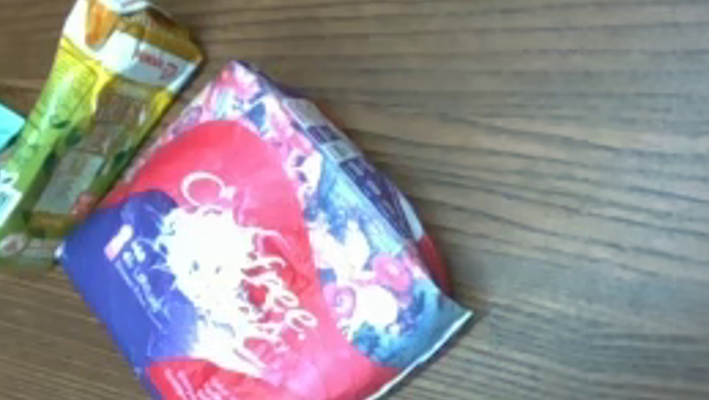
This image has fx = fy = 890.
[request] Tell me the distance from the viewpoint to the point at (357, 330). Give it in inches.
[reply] 12.7 in
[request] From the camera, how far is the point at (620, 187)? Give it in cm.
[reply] 35.3 cm
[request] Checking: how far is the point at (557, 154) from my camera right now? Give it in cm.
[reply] 36.1 cm
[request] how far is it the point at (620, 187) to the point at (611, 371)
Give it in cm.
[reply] 6.9 cm
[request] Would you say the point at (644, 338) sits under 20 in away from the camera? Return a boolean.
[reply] True
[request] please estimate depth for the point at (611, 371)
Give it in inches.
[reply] 13.7 in
